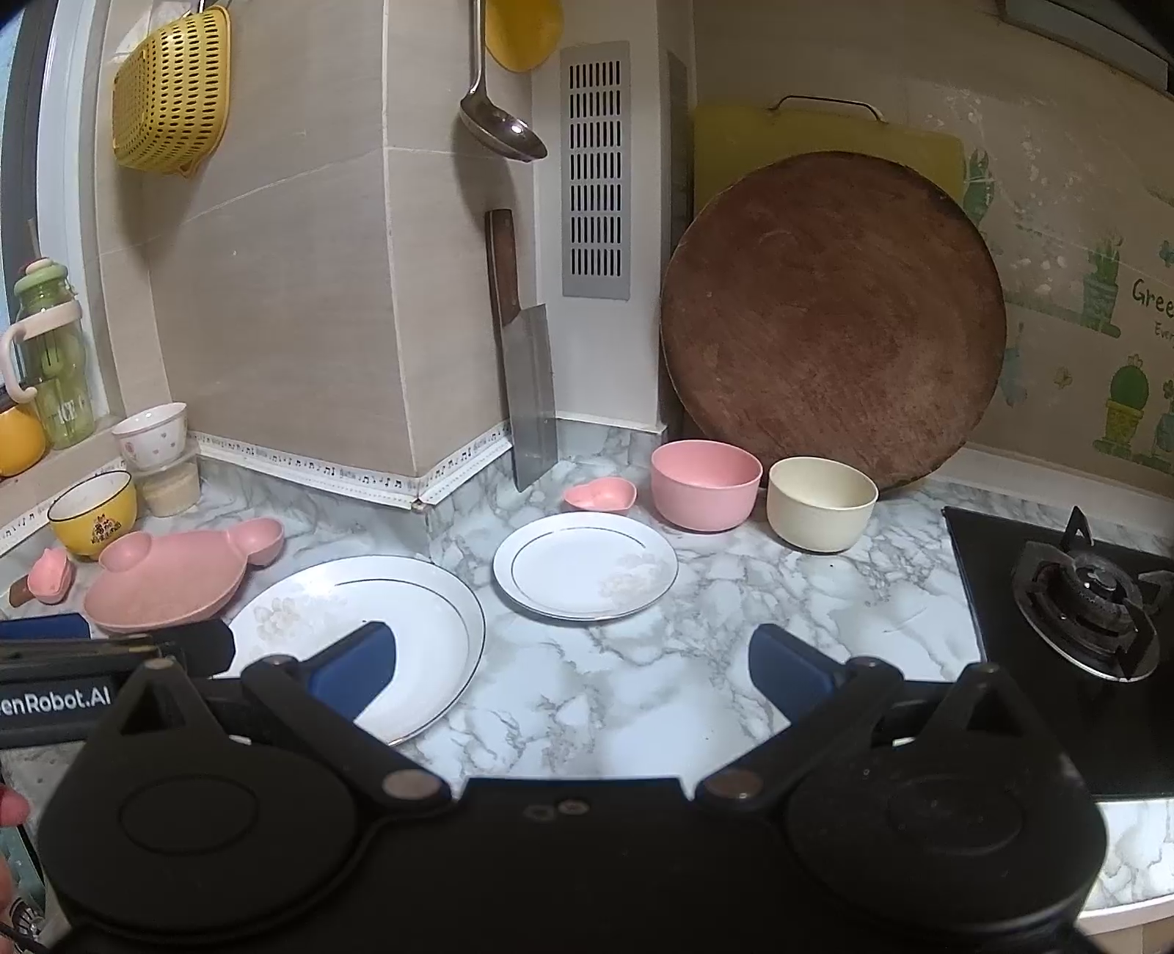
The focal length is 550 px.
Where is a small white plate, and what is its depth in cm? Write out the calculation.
Pixel: (588, 568)
Edges: (494, 566), (677, 566)
Size in the image = 677 - 494 = 183 px
Physical size ≈ 15.6 cm
Distance from the camera = focal length × physical size / size in the image = 550 × 15.6 / 183 = 46.9 cm
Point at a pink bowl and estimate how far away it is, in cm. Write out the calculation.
Pixel: (695, 492)
Edges: (651, 483), (758, 488)
Size in the image = √((758 - 651)² + (488 - 483)²) = 107 px
Physical size ≈ 10.4 cm
Distance from the camera = focal length × physical size / size in the image = 550 × 10.4 / 107 = 53.5 cm
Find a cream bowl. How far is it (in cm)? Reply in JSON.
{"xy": [829, 521], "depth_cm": 45.7}
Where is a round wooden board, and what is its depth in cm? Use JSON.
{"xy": [833, 316], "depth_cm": 48.1}
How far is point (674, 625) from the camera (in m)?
0.409
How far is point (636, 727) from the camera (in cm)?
32.3
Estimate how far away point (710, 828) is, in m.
0.050
